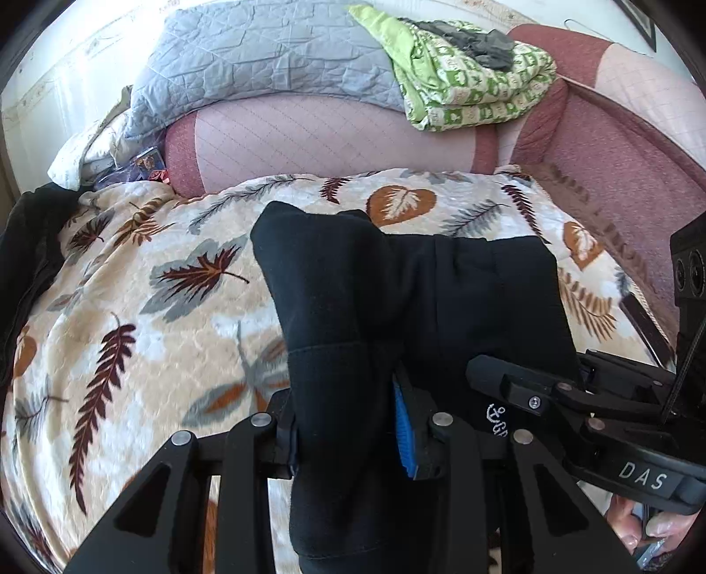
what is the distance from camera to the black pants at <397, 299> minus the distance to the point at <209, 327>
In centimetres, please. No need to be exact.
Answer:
approx. -14 cm
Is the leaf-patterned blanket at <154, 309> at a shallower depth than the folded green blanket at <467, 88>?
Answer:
yes
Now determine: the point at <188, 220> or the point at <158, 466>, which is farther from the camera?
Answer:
the point at <188, 220>
